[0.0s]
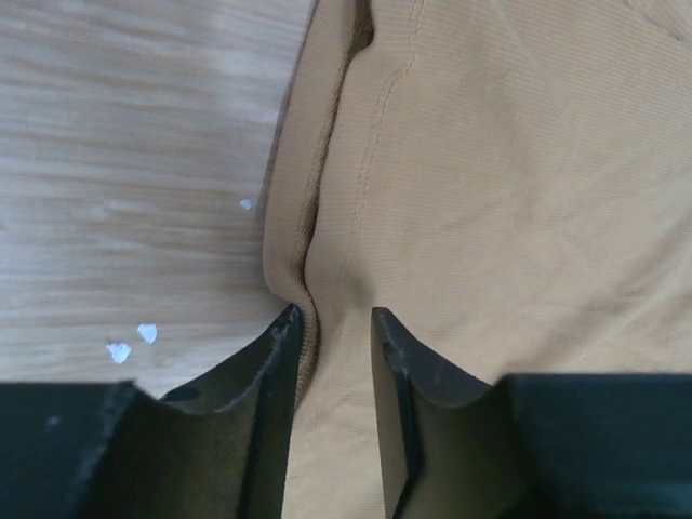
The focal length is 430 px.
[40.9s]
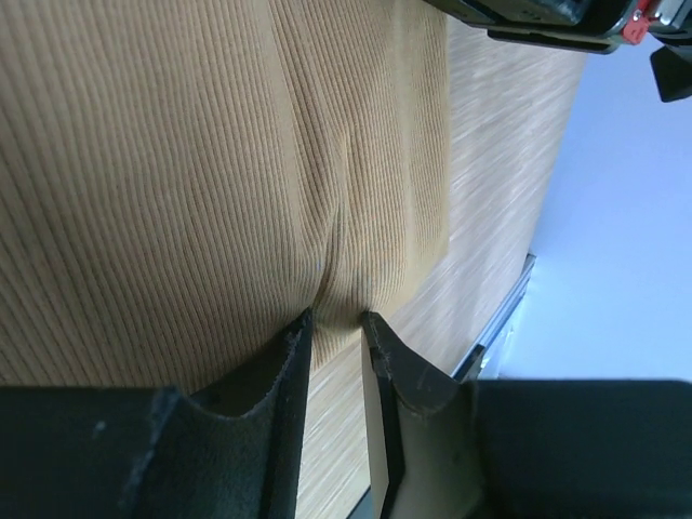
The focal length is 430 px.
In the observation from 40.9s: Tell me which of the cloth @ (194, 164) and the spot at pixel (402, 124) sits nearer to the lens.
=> cloth @ (194, 164)
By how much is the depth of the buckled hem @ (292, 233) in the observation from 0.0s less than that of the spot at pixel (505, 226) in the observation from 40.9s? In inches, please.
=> 11.5
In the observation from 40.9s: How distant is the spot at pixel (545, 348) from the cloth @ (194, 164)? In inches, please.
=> 29.7
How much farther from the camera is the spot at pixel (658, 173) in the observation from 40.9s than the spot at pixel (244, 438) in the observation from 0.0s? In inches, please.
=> 17.6
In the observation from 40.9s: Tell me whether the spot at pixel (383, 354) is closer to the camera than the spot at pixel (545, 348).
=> yes
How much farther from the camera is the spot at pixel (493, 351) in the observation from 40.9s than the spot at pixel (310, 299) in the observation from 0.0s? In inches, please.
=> 19.0
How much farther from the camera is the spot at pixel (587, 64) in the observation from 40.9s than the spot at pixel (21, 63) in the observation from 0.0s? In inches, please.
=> 15.5
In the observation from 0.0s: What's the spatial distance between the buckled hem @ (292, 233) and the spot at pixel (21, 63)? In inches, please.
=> 3.1
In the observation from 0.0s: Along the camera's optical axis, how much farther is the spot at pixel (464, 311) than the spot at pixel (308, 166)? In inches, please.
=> 2.1
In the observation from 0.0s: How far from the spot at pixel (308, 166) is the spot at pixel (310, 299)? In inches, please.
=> 1.8
